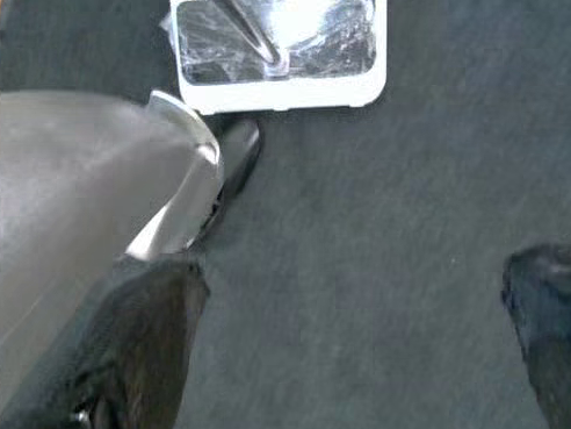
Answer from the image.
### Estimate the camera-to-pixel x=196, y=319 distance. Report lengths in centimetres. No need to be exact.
Approximately 10 cm

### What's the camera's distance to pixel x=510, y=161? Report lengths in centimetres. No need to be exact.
Approximately 55 cm

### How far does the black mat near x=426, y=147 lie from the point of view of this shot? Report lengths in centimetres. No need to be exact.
Approximately 56 cm

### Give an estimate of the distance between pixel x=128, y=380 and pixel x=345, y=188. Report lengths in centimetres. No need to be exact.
Approximately 53 cm

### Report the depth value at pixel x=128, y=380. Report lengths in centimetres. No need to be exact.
Approximately 7 cm

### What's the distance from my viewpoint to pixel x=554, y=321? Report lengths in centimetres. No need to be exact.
Approximately 8 cm

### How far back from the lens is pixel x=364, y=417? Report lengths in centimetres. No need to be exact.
Approximately 64 cm

